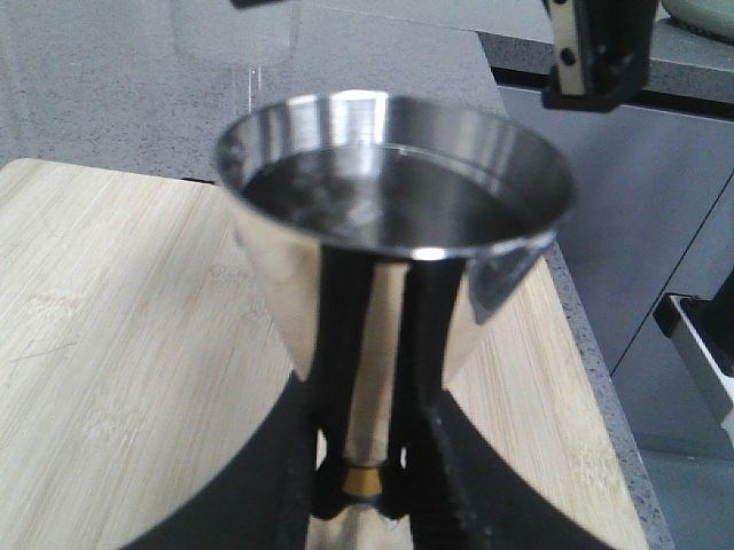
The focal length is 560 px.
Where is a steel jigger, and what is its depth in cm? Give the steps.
Location: (393, 214)
Opposite edges: (368, 92), (368, 508)
Size in the image = 508 − 92 = 416 px
Physical size ≈ 7.9 cm
Depth = focal length × physical size / size in the image = 560 × 7.9 / 416 = 10.6 cm
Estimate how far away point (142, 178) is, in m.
0.29
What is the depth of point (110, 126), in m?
0.37
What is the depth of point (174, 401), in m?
0.19
